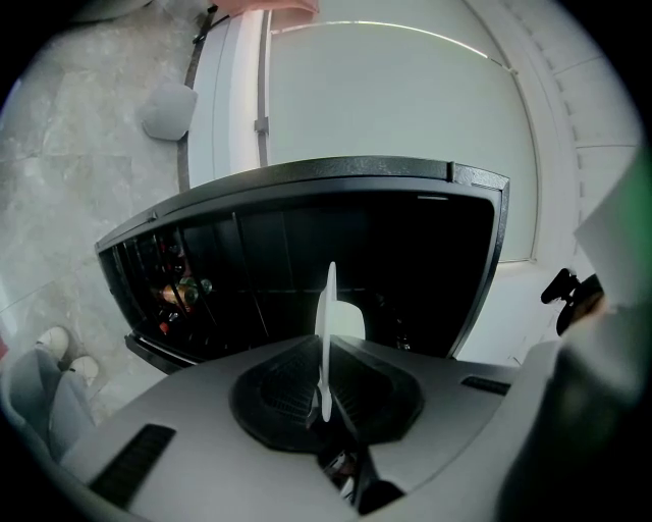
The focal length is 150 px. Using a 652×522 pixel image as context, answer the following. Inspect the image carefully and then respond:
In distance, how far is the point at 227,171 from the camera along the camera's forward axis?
0.529 meters

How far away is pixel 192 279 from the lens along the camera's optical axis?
14.94 inches

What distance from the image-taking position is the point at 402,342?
27.6 cm

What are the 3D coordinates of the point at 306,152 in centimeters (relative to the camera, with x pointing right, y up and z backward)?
(-10.0, 54.6, -67.2)

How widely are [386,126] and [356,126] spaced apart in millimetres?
154

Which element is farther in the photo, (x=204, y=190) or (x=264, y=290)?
(x=264, y=290)

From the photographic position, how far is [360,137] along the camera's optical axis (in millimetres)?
621

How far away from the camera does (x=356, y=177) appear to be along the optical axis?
0.128 meters

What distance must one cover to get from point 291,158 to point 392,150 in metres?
0.506

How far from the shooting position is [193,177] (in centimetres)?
54.2

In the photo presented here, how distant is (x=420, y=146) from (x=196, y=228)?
1050mm

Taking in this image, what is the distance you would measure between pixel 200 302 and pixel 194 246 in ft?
0.680

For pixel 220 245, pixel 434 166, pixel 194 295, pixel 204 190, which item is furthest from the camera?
pixel 220 245

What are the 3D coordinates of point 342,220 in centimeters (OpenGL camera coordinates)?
(4.5, 11.0, -40.5)

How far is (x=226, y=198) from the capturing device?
0.454 feet

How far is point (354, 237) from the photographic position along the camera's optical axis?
16.61 inches

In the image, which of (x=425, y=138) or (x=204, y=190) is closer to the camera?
(x=204, y=190)
